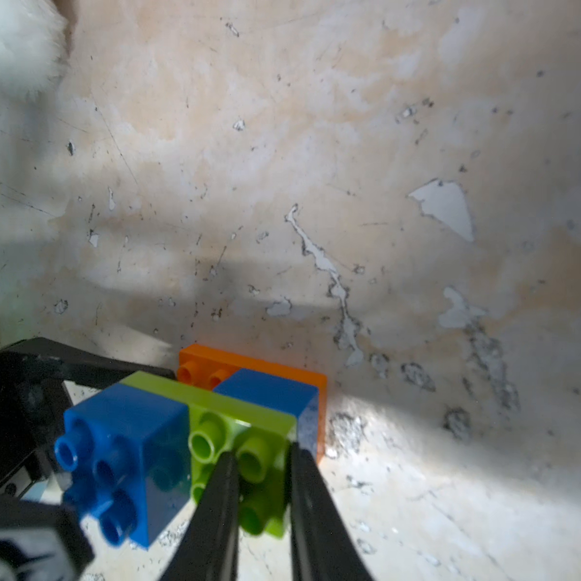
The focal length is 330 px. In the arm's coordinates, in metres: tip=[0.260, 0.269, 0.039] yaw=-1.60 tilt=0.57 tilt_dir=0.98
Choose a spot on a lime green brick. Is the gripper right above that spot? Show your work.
Lime green brick: at (246, 428)
Spot straight below the gripper: (256, 469)
Offset right in the image ≈ 0.001 m
Offset up in the image ≈ 0.015 m
Image right, in the arm's axes = (cos(yaw), sin(yaw)) = (cos(-1.60), sin(-1.60)) = (-0.029, -1.000)
Image up, in the arm's axes = (-sin(yaw), cos(yaw)) = (1.000, -0.029)
Move = offset right × image right + offset up × image up = 0.001 × (-0.029, -1.000) + 0.015 × (1.000, -0.029) = (0.015, -0.001) m
New position = tip + move = (0.260, 0.269) + (0.015, -0.001) = (0.275, 0.268) m
Distance to move = √(0.015² + (-0.001)²) = 0.015 m
Lined up (within 0.02 m)? 0.015 < 0.02, so yes
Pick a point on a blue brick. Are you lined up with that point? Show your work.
Blue brick: at (120, 449)
Spot straight below the gripper: (256, 469)
Offset right in the image ≈ -0.029 m
Offset up in the image ≈ 0.009 m
Image right, in the arm's axes = (cos(yaw), sin(yaw)) = (cos(-1.60), sin(-1.60)) = (-0.029, -1.000)
Image up, in the arm's axes = (-sin(yaw), cos(yaw)) = (1.000, -0.029)
Move = offset right × image right + offset up × image up = -0.029 × (-0.029, -1.000) + 0.009 × (1.000, -0.029) = (0.010, 0.029) m
New position = tip + move = (0.260, 0.269) + (0.010, 0.029) = (0.270, 0.298) m
Distance to move = √(0.010² + 0.029²) = 0.031 m
Lined up (within 0.02 m)? 0.031 ≥ 0.02, so no
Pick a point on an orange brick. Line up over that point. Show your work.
Orange brick: at (207, 366)
Spot straight below the gripper: (256, 469)
Offset right in the image ≈ -0.032 m
Offset up in the image ≈ 0.014 m
Image right, in the arm's axes = (cos(yaw), sin(yaw)) = (cos(-1.60), sin(-1.60)) = (-0.029, -1.000)
Image up, in the arm's axes = (-sin(yaw), cos(yaw)) = (1.000, -0.029)
Move = offset right × image right + offset up × image up = -0.032 × (-0.029, -1.000) + 0.014 × (1.000, -0.029) = (0.015, 0.032) m
New position = tip + move = (0.260, 0.269) + (0.015, 0.032) = (0.275, 0.301) m
Distance to move = √(0.015² + 0.032²) = 0.035 m
Lined up already (within 0.02 m)? 0.035 ≥ 0.02, so no
